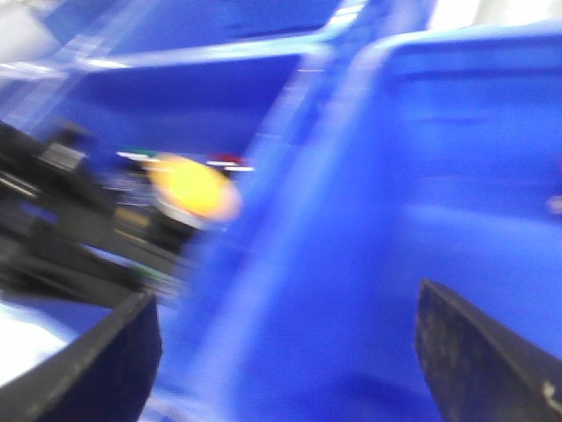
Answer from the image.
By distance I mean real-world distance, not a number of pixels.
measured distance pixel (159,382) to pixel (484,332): 7.2 inches
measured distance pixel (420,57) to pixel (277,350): 9.3 inches
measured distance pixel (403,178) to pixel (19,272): 11.6 inches
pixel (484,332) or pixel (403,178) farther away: pixel (403,178)
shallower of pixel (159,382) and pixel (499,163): pixel (159,382)
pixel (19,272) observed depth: 8.7 inches
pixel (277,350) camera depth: 9.7 inches
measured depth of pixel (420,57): 12.9 inches
